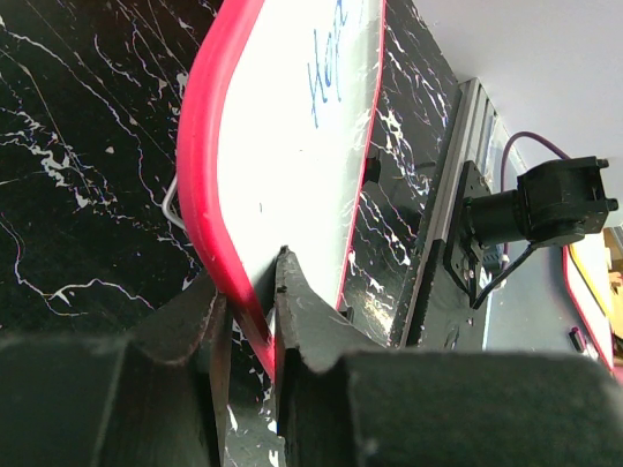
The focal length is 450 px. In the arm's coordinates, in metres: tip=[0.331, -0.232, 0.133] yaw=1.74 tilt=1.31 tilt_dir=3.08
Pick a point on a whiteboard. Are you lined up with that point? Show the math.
Whiteboard: at (280, 102)
Spot straight below the gripper: (96, 303)
Error right in the picture ~ -0.019 m (measured in the arm's xy plane; from this camera angle, the point appears right of the landing spot)
Error up in the picture ~ 0.037 m
Picture right, in the arm's axes = (cos(yaw), sin(yaw)) = (cos(1.74), sin(1.74)) = (-0.168, 0.986)
Picture up, in the arm's axes = (-sin(yaw), cos(yaw)) = (-0.986, -0.168)
Move = error right * picture right + error up * picture up = -0.019 * (-0.168, 0.986) + 0.037 * (-0.986, -0.168) = (-0.033, -0.025) m
New position = tip + move = (0.331, -0.232) + (-0.033, -0.025) = (0.298, -0.257) m
Length of the move = sqrt((-0.033)**2 + (-0.025)**2) = 0.041 m
Lined up (within 0.02 m)? 0.041 >= 0.02, so no
